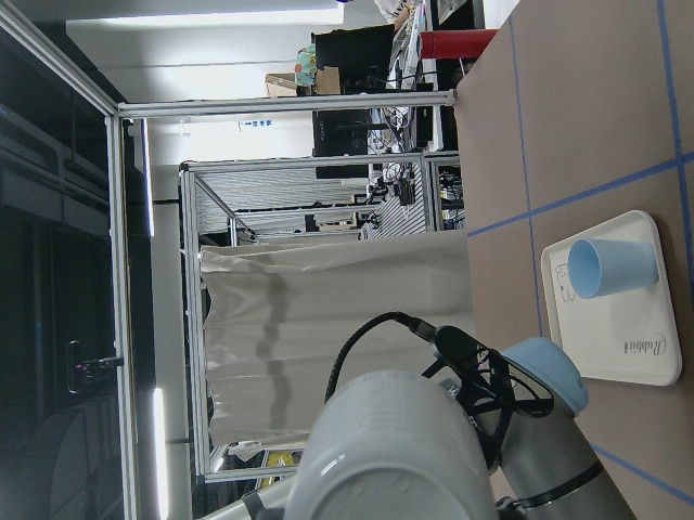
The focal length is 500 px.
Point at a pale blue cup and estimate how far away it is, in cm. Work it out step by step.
Location: (605, 268)
Edges: (613, 241), (613, 293)
Apparent size = 293 - 241 = 52 px
True size: about 6.5 cm
Depth = focal length * true size / apparent size = 500 * 6.5 / 52 = 62.5 cm
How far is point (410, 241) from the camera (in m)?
1.88
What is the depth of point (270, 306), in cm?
187.5
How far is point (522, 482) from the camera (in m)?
0.45
